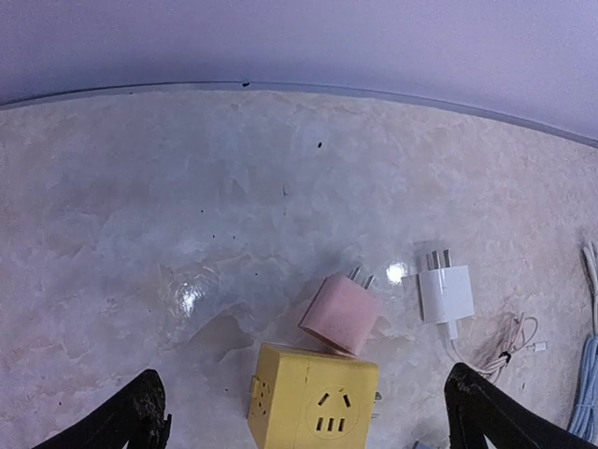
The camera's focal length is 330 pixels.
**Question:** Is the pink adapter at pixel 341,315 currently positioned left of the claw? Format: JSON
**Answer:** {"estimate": false}

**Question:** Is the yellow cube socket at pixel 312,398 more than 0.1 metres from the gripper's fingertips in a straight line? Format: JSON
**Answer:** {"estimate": false}

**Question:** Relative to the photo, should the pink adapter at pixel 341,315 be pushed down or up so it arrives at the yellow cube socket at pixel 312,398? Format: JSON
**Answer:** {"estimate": "down"}

